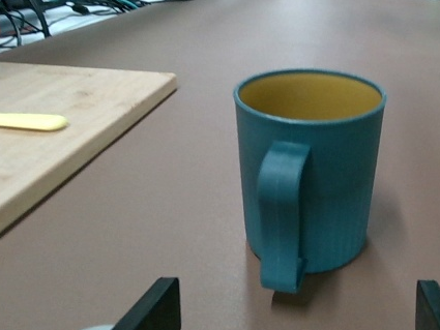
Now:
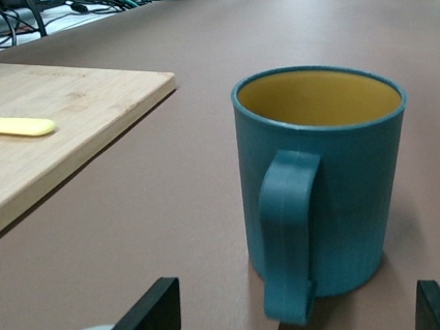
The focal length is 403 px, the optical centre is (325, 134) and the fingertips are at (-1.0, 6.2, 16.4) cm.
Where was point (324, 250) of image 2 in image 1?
[313, 230]
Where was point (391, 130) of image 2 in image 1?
[373, 125]
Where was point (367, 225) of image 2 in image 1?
[351, 209]
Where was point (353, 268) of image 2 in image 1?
[339, 248]
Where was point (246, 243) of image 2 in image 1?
[244, 227]
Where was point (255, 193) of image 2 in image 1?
[253, 178]
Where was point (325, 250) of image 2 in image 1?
[314, 231]
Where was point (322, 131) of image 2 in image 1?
[311, 125]
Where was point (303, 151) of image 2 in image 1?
[295, 142]
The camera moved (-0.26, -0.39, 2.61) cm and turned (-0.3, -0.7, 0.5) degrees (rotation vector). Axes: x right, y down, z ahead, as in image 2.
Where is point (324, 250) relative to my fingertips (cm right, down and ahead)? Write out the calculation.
In image 1: (313, 230)
Lens distortion: small
With the camera's turn undone = (313, 230) rotated by (0.3, 0.7, -0.5) degrees = (319, 228)
Disparity in y = 228 - 250 = -22 px
Pixels from centre = 228 - 134 = 94 px
Depth = (focal length · move down - pixels from centre · move ahead) / disparity = (403 · (-0.39) - 94 · 2.61) / (-22) = (-157.17 - 245.34) / (-22) = -402.51 / (-22) = 18.3 cm
Right of the camera = (x - centre x) · depth / focal length = (324 - 325) · 18.3 / 403 = 0.0 cm
Down from the camera = (y - centre y) · depth / focal length = (250 - 134) · 18.3 / 403 = 5.3 cm
Offset = (right, down, depth) - fingertips = (0.0, 5.3, 18.3) - (-1.0, 6.2, 16.4) = (1.0, -0.9, 1.9) cm
If I closed now, would that point be between the fingertips? no
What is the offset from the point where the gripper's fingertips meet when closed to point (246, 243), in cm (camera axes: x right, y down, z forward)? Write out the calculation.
In image 1: (244, 227)
Lens distortion: small
With the camera's turn undone = (244, 227) rotated by (0.3, 0.7, -0.5) degrees = (250, 225)
Disparity in y = 225 - 243 = -18 px
Pixels from centre = 225 - 134 = 91 px
Depth = (focal length · move down - pixels from centre · move ahead) / disparity = (403 · (-0.39) - 91 · 2.61) / (-18) = (-157.17 - 237.51) / (-18) = -394.68 / (-18) = 21.9 cm
Right of the camera = (x - centre x) · depth / focal length = (246 - 325) · 21.9 / 403 = -4.3 cm
Down from the camera = (y - centre y) · depth / focal length = (243 - 134) · 21.9 / 403 = 5.9 cm
Offset = (right, down, depth) - fingertips = (-4.3, 5.9, 21.9) - (-1.0, 6.2, 16.4) = (-3.3, -0.3, 5.5) cm
If I closed now, would that point be between the fingertips? no
